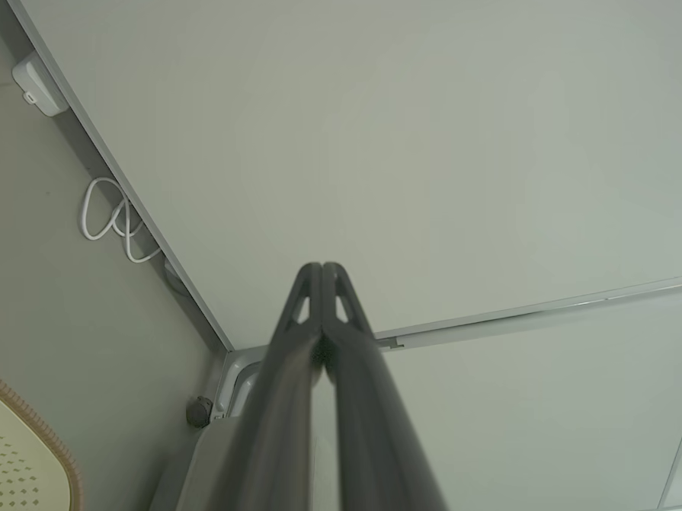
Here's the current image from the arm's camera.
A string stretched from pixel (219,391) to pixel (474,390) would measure 67.1 cm.
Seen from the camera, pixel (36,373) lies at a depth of 53.9 cm.
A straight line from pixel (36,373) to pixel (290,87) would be 59.8 cm long.
